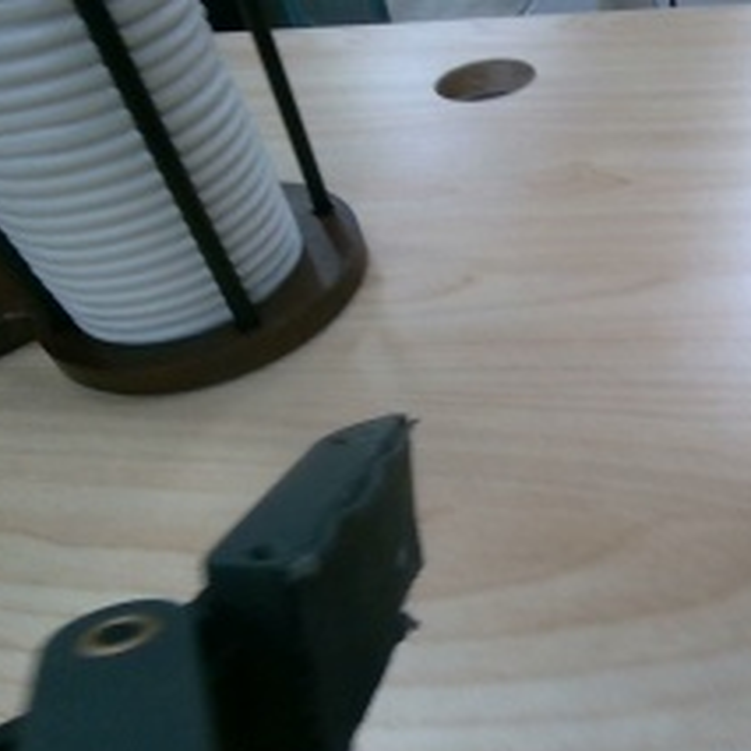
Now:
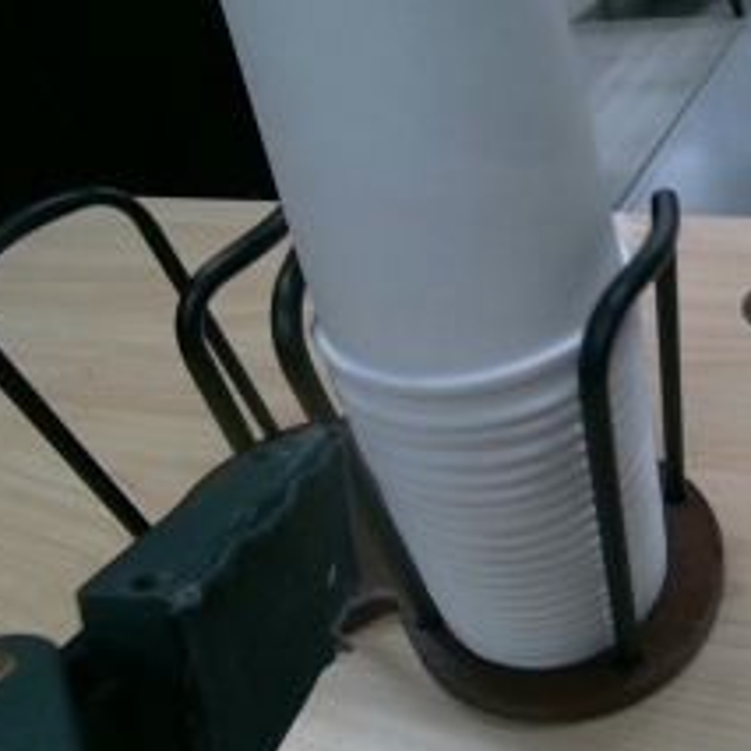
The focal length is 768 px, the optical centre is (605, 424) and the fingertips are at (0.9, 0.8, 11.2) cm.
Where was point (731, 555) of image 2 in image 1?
[375, 258]
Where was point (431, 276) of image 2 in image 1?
out of view
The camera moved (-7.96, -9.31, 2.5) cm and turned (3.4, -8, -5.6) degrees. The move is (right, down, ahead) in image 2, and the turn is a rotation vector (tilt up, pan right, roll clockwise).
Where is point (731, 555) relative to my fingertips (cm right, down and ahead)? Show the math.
In image 1: (375, 258)
Lens distortion: small
Corrected for the turn = (375, 258) rotated by (-3.4, 8, 5.6) degrees = (504, 294)
Shift in y = 294 - 555 = -261 px
Pixels from centre = 294 - 424 = -130 px
Depth = (focal length * move down - pixels from centre * move ahead) / shift = (768 * (-9.31) - (-130) * 2.5) / (-261) = (-7150.08 - (-325)) / (-261) = -6825.08 / (-261) = 26.1 cm
Right of the camera = (x - centre x) * depth / focal length = (731 - 605) * 26.1 / 768 = 4.3 cm
Down from the camera = (y - centre y) * depth / focal length = (555 - 424) * 26.1 / 768 = 4.5 cm
Offset = (right, down, depth) - fingertips = (4.3, 4.5, 26.1) - (0.9, 0.8, 11.2) = (3.4, 3.7, 14.9) cm
Between the fingers? no
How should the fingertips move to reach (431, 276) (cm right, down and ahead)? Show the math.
In image 1: out of view, so can't triangulate
Depth ~ 15.2 cm
Right of the camera = (x - centre x) * depth / focal length = (431 - 605) * 15.2 / 768 = -3.4 cm
Down from the camera = (y - centre y) * depth / focal length = (276 - 424) * 15.2 / 768 = -2.9 cm
Offset = (right, down, depth) - fingertips = (-3.4, -2.9, 15.2) - (0.9, 0.8, 11.2) = (-4.3, -3.7, 4.0) cm
Between the fingers? no
